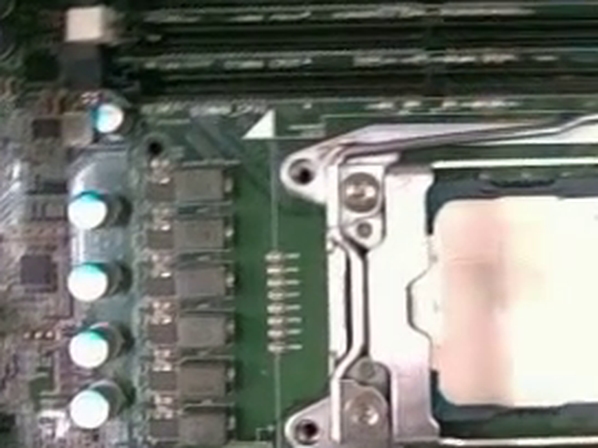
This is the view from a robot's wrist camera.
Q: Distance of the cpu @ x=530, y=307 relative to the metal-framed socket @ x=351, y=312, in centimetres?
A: About 3.8 cm.
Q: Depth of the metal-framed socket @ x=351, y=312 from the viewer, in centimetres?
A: Somewhere near 18.7 cm.
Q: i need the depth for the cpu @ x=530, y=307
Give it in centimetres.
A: Maybe 18.0 cm.
